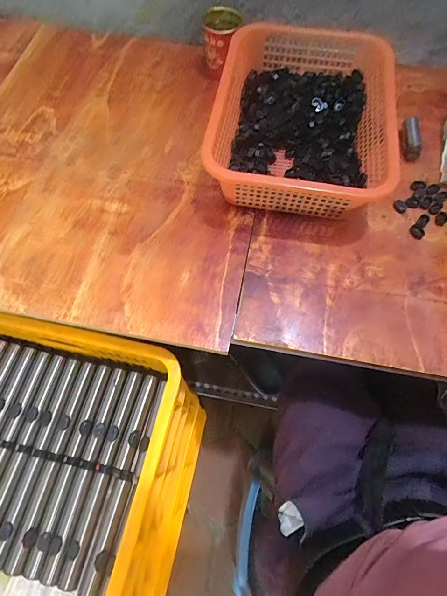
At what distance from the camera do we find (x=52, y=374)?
54.4cm

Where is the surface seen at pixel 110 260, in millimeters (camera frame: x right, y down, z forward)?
(-158, -52, 466)

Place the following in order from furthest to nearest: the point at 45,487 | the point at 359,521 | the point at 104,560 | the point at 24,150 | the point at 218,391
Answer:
the point at 218,391 > the point at 24,150 > the point at 45,487 > the point at 104,560 > the point at 359,521

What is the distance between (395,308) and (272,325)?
0.166m

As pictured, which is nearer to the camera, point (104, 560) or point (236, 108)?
point (104, 560)

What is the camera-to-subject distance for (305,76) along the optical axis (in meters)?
0.575

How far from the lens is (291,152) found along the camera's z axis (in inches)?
21.30

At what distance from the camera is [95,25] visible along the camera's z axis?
2.267 feet

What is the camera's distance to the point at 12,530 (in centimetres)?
46.6

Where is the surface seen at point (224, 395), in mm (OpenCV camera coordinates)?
(2, 271, 927)

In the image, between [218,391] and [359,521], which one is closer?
[359,521]

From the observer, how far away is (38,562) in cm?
44.9

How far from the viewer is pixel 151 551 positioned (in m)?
0.634

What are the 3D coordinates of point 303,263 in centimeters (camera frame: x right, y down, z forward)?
(11.3, -4.8, 47.1)

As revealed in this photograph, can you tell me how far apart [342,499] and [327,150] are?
1.656 feet

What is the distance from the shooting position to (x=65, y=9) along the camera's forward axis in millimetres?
680

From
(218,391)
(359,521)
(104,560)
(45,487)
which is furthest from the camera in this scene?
(218,391)

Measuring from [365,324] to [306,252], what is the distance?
0.415ft

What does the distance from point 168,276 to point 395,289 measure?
0.310 meters

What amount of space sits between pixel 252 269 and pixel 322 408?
0.252 metres

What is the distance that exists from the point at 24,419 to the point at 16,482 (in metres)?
0.086

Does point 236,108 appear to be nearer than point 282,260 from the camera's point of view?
No

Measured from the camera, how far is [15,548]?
1.500ft
